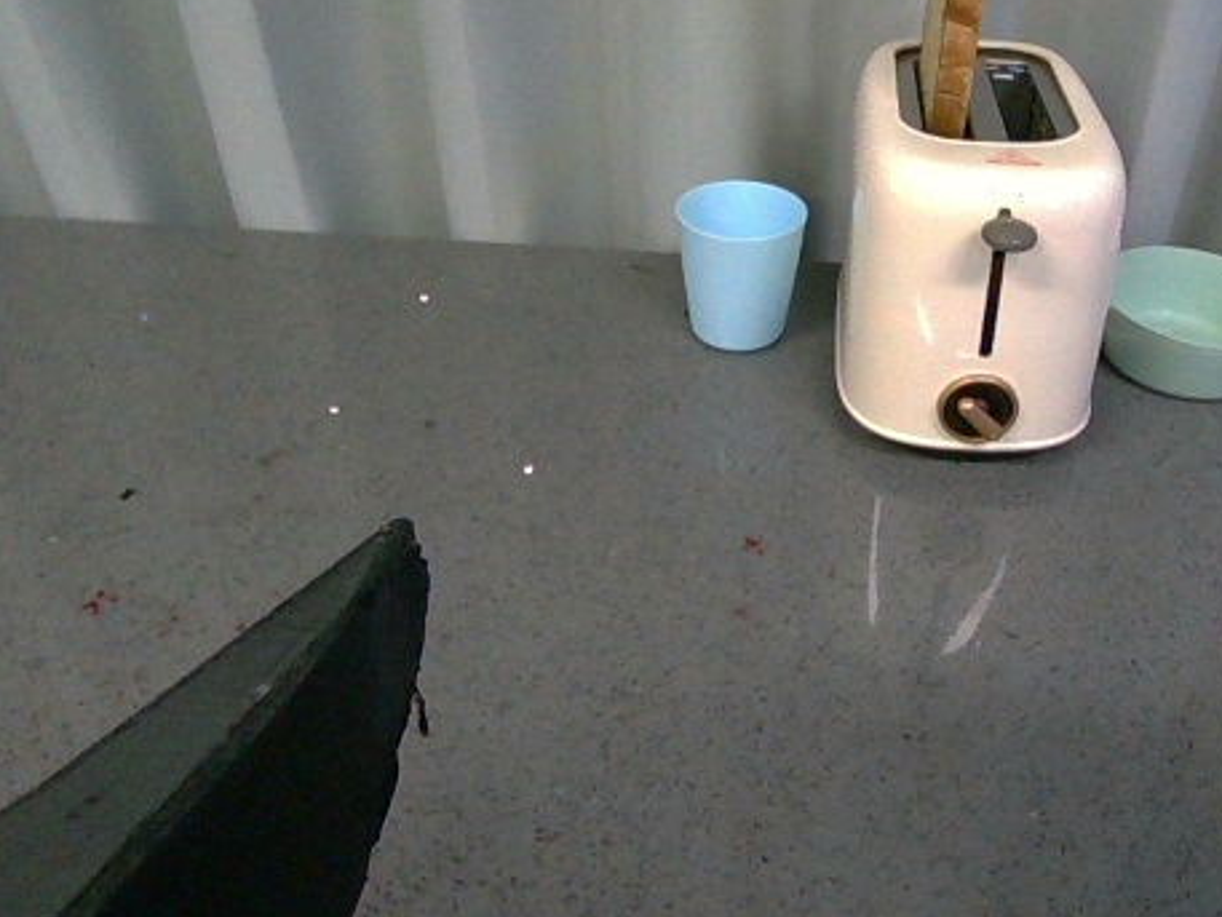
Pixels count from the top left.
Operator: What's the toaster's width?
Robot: 12.6 centimetres.
